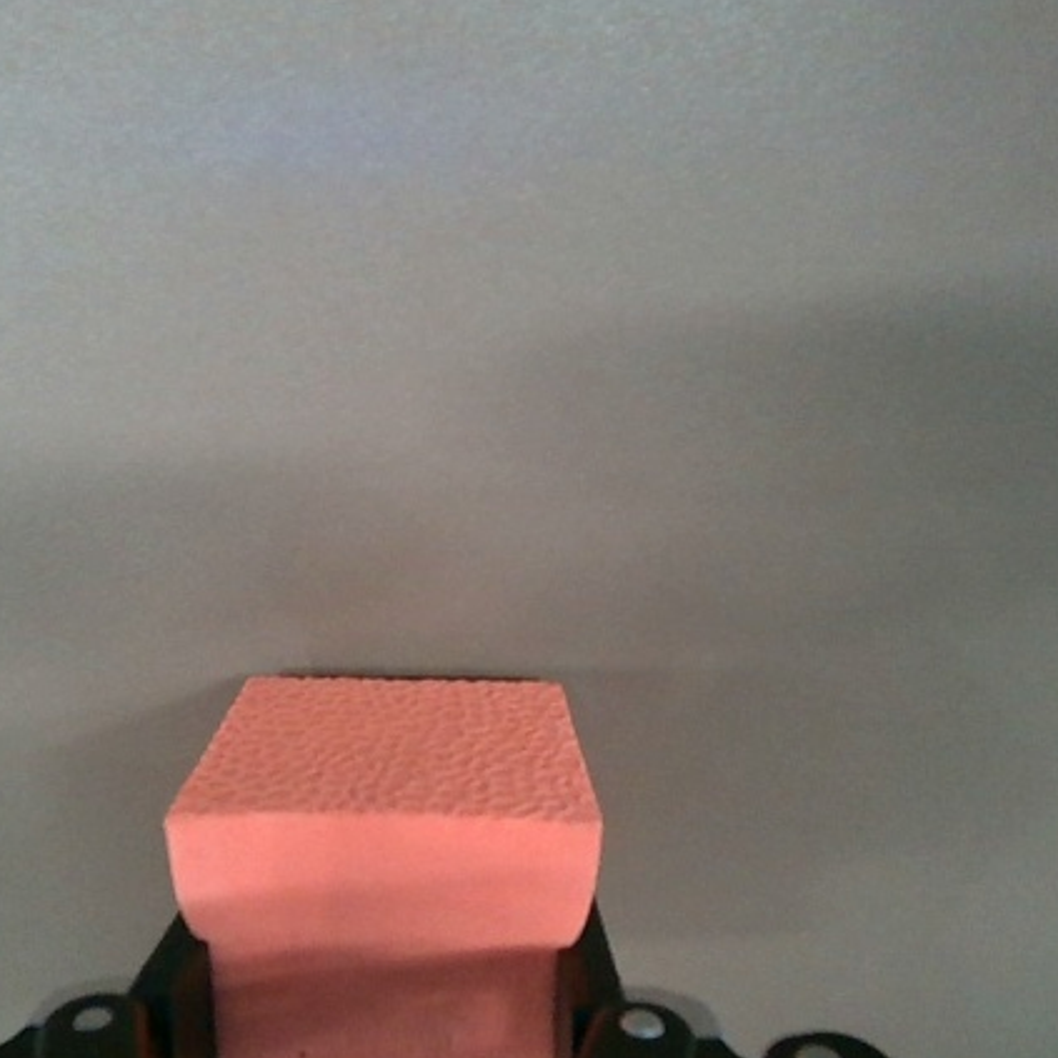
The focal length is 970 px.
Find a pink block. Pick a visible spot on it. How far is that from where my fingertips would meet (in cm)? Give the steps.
Where the fingertips would meet: pixel (392, 967), depth ≈ 16.4 cm
Pink block: pixel (386, 841), depth ≈ 13.2 cm
Forward = object depth − fingertip depth = 13.2 − 16.4 = -3.2 cm
Right of the fingertips ≈ 0.1 cm
Down from the fingertips ≈ -3.0 cm
Straight-line distance = √(forward² + right² + down²) = √((-3.2)² + 0.1² + (-3.0)²) = 4.4 cm
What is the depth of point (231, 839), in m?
0.131
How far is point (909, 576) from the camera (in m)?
0.186
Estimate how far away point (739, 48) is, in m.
0.152
